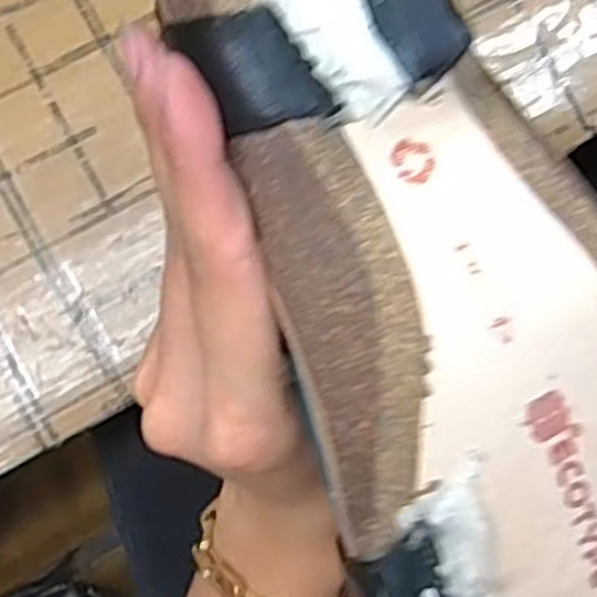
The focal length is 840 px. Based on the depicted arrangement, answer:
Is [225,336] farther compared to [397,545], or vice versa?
[225,336]

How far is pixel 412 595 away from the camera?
0.170 meters

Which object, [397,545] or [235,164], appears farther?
[235,164]

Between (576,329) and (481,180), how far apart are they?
38 mm

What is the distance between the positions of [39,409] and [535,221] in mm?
243

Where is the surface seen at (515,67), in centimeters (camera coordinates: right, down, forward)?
(9.3, -9.8, 34.5)

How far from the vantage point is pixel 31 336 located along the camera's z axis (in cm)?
35.4

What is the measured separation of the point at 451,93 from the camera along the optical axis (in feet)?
0.595

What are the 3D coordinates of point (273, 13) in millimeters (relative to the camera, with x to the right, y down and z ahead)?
(-5, -61, 177)

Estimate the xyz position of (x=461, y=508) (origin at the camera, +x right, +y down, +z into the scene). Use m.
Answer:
(0.033, 0.041, 0.167)

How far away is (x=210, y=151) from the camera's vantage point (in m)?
0.180

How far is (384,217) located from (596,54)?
219 millimetres

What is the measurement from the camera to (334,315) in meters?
0.175

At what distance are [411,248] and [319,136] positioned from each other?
31 millimetres

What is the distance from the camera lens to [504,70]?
0.345 m

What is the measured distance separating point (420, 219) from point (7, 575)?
1148 millimetres

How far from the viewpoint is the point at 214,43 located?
181mm

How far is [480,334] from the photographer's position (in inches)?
6.76

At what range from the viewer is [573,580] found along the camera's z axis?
18.3cm

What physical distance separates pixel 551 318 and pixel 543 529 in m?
0.045
